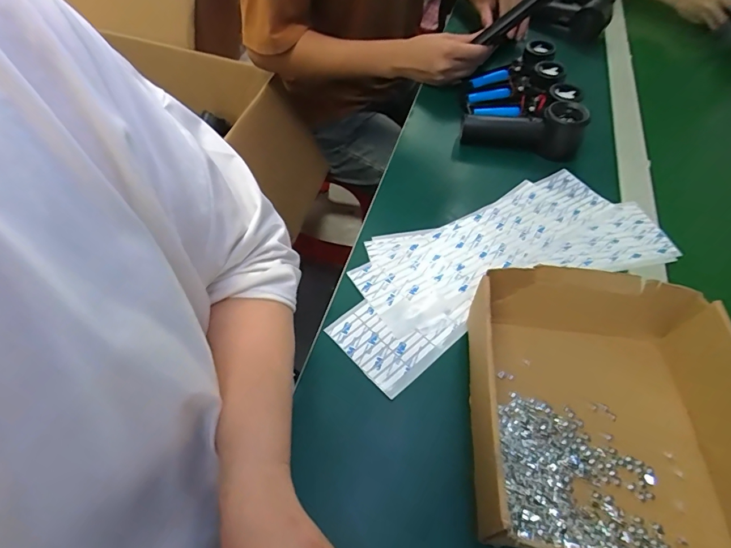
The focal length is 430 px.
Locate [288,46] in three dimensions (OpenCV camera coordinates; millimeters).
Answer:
(-125, -368, 699)

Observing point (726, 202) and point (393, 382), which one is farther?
point (726, 202)

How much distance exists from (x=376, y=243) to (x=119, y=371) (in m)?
0.312

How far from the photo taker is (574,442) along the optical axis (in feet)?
1.188

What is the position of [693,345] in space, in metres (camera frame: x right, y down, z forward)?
(0.300, 0.066, 0.396)

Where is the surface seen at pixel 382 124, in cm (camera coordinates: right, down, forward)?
(3.7, -32.4, 93.9)

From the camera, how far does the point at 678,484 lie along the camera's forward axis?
348 mm

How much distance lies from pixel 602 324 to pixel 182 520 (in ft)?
1.310

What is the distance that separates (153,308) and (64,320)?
0.053m

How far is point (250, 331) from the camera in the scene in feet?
1.082

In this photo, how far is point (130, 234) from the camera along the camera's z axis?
0.239m

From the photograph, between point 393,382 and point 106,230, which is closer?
point 106,230

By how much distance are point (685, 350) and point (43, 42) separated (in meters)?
0.518

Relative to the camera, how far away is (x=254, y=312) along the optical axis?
1.106ft

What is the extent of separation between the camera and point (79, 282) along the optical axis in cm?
20.7

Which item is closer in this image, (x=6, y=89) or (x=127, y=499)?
(x=6, y=89)

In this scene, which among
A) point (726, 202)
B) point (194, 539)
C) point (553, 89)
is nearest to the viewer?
point (194, 539)

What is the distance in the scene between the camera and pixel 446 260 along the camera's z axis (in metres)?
0.477

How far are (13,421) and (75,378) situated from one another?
0.090 feet

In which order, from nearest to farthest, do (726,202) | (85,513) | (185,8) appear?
1. (85,513)
2. (185,8)
3. (726,202)

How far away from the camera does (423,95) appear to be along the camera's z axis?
2.297 feet

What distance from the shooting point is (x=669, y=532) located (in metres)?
0.325

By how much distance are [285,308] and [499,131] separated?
421 millimetres
